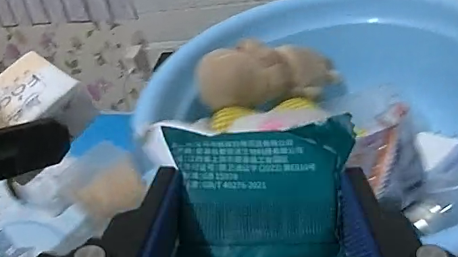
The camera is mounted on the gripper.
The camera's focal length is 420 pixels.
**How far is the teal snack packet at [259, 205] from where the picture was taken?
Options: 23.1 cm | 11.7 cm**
11.7 cm

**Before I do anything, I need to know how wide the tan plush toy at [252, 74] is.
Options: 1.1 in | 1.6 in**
1.6 in

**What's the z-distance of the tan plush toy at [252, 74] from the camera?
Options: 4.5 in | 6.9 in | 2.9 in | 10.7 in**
10.7 in

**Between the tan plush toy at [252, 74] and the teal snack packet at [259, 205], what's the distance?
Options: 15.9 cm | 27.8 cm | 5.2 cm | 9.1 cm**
15.9 cm

